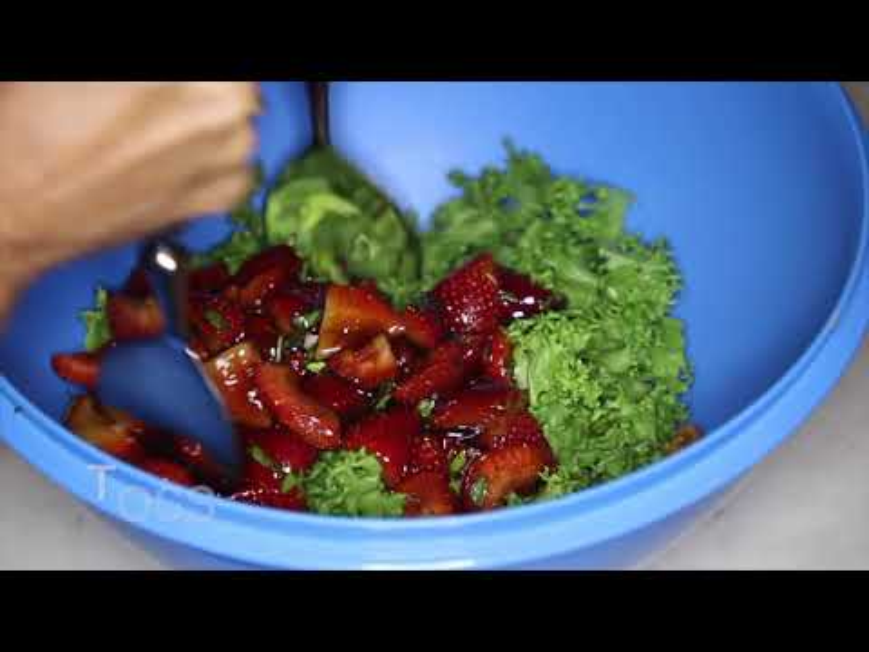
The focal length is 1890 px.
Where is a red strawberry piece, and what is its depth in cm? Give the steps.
Position in the image: (502, 475)
Edges: (462, 498), (547, 450)
Span in the image = sqrt((547 - 462)^2 + (498 - 450)^2) = 98 px
True span: about 4.1 cm
Distance = focal length * true span / span in the image = 1890 * 4.1 / 98 = 79.1 cm
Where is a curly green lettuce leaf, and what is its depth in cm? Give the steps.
Position in the image: (350, 486)
Edges: (306, 475), (404, 502)
Span in the image = sqrt((404 - 306)^2 + (502 - 475)^2) = 102 px
True span: about 4.2 cm
Distance = focal length * true span / span in the image = 1890 * 4.2 / 102 = 77.8 cm
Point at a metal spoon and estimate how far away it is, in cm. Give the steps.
Position in the image: (171, 368)
Edges: (143, 249), (230, 475)
Span in the image = sqrt((230 - 143)^2 + (475 - 249)^2) = 242 px
True span: about 10.1 cm
Distance = focal length * true span / span in the image = 1890 * 10.1 / 242 = 78.9 cm
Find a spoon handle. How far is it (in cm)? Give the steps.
Position in the image: (319, 113)
Edges: (317, 82), (323, 145)
Span in the image = sqrt((323 - 317)^2 + (145 - 82)^2) = 63 px
True span: about 3.0 cm
Distance = focal length * true span / span in the image = 1890 * 3.0 / 63 = 90.0 cm
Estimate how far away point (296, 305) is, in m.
0.849
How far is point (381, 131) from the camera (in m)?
0.944
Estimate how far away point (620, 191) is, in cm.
90.9
